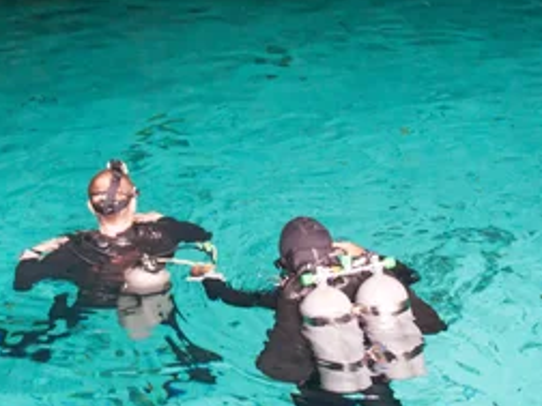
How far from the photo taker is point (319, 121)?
8776 mm

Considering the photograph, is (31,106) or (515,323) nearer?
(515,323)

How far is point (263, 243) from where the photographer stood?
6894mm

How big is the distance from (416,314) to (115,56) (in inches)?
221

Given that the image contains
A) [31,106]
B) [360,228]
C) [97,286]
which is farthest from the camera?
[31,106]

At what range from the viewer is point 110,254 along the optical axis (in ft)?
18.0

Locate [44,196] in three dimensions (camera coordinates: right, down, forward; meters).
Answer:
(-1.58, -0.04, 7.51)

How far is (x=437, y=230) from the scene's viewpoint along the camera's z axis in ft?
23.4

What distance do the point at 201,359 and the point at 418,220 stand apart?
2.16 m

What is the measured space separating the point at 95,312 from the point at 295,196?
199cm

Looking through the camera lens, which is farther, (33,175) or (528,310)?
(33,175)

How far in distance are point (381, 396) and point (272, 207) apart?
2.63 metres

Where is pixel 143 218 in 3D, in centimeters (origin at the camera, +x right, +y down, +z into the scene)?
(-69, 8, 584)

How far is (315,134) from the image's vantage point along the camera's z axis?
853 centimetres

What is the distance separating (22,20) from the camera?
11.0m

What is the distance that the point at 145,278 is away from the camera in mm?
5439

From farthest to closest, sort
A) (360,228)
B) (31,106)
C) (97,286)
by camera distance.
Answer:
(31,106) → (360,228) → (97,286)

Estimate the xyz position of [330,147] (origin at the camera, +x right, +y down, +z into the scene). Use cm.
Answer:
(44, -42, 832)

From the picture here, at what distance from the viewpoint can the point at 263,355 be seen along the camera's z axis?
16.4ft

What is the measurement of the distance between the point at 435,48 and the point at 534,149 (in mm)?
2318

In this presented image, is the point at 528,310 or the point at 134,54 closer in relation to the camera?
the point at 528,310

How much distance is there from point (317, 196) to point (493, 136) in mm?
1810

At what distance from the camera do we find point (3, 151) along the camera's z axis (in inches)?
321
